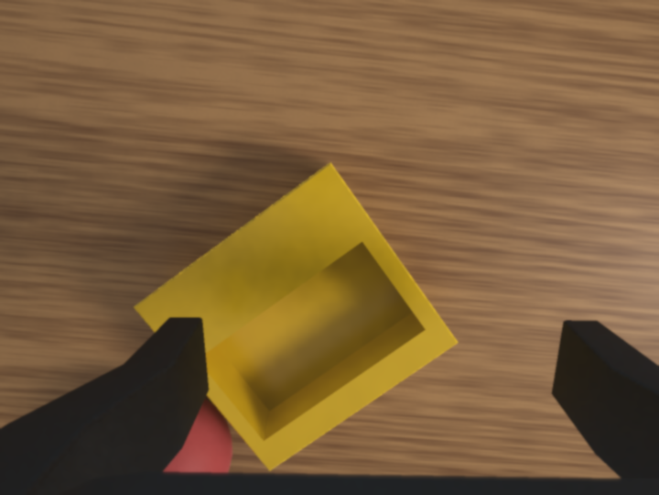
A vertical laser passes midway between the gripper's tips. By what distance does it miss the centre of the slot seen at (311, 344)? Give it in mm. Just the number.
19

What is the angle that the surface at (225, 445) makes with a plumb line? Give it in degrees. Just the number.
9

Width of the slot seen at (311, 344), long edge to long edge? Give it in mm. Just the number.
35

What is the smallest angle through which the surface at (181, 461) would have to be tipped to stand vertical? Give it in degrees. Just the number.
54

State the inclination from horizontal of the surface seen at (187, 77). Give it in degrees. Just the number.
0

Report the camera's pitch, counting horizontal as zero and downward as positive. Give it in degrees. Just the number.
80

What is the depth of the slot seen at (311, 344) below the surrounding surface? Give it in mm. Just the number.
19

